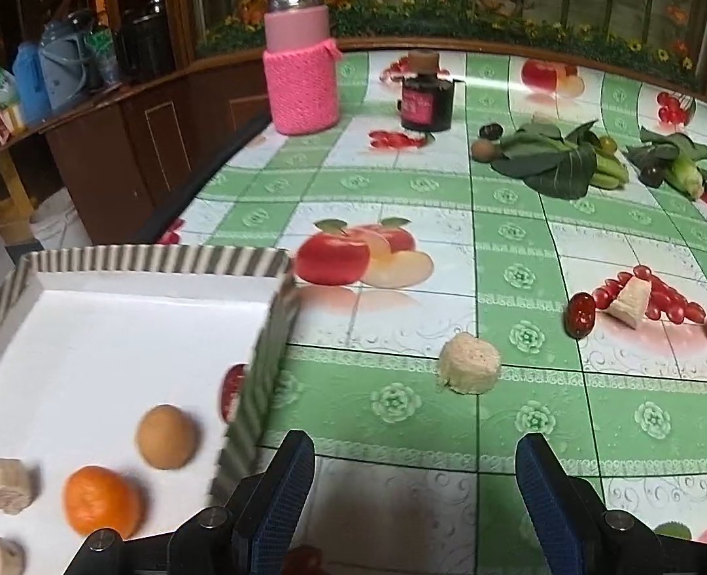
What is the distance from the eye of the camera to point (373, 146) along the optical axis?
39.6 cm

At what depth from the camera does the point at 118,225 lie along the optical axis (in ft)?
4.64

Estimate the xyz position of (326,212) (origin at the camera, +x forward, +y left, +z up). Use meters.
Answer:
(0.308, 0.021, 0.057)

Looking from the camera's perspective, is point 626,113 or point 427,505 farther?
point 626,113

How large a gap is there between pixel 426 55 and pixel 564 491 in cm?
41.4

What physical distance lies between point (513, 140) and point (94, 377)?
377 mm

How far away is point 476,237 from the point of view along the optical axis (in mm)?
271

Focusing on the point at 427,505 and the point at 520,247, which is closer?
the point at 427,505

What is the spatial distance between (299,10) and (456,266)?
316mm

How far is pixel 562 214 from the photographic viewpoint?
29.1 cm

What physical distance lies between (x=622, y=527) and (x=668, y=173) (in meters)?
0.44

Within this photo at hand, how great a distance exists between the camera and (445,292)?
0.23 m

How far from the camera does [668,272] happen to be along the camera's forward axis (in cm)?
23.5

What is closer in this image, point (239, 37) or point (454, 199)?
point (454, 199)

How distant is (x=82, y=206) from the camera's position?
1.35 meters

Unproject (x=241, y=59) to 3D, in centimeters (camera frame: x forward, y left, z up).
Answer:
(110.5, 37.7, 73.0)

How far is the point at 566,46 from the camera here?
3.234 ft

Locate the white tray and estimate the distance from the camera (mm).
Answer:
(92, 336), 217 mm
